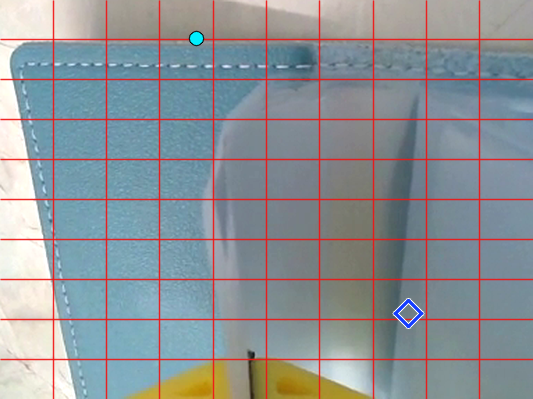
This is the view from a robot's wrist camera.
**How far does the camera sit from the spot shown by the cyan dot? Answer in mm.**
Around 97 millimetres

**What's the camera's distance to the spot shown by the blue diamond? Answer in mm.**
Around 90 millimetres

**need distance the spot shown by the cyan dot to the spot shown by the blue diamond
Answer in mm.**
Around 60 millimetres

